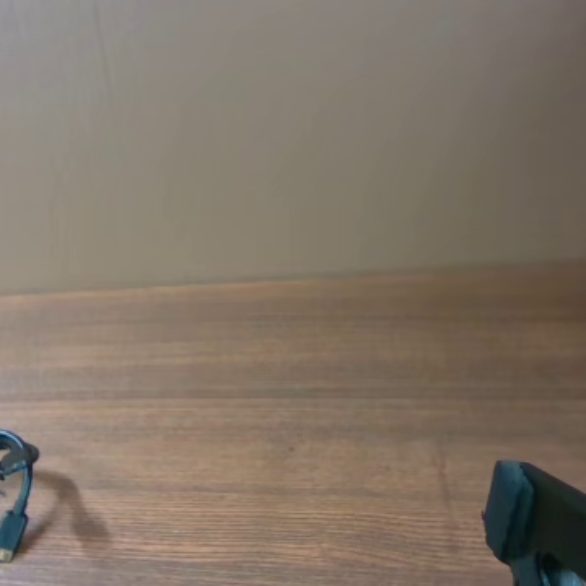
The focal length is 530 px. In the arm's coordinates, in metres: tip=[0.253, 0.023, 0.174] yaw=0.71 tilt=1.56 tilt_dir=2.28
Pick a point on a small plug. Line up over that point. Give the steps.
Small plug: pixel (13, 521)
Going straight down, the gripper lands: below the image
Gap right in the image ≈ -0.169 m
Gap up in the image ≈ 0.167 m
Image right, in the arm's axes = (cos(yaw), sin(yaw)) = (cos(0.71), sin(0.71)) = (0.758, 0.652)
Image up, in the arm's axes = (-sin(yaw), cos(yaw)) = (-0.652, 0.758)
Move = gap right × image right + gap up × image up = -0.169 × (0.758, 0.652) + 0.167 × (-0.652, 0.758) = (-0.237, 0.016) m
Target = tip + move = (0.253, 0.023) + (-0.237, 0.016) = (0.016, 0.039) m
Length of the move = √((-0.237)² + 0.016²) = 0.238 m
Lined up before the move (within 0.02 m)? 0.238 ≥ 0.02, so no
